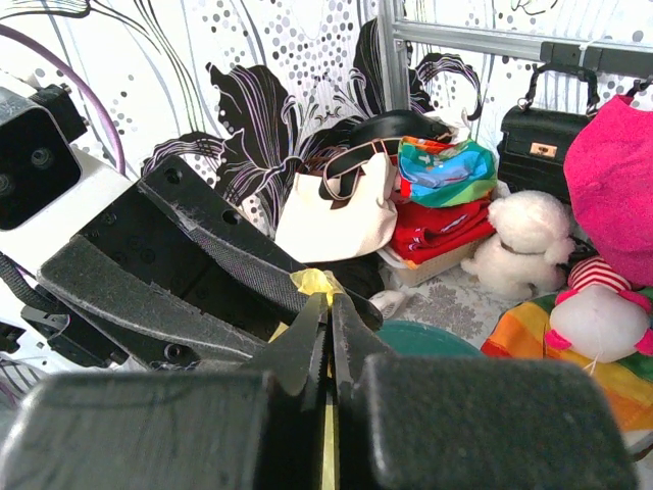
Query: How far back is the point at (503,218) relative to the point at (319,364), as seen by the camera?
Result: 0.606 m
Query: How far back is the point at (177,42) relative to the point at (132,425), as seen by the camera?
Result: 0.641 m
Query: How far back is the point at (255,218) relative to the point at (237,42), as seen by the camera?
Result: 0.221 m
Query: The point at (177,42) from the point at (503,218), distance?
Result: 0.640 m
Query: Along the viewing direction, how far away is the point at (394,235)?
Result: 0.777 m
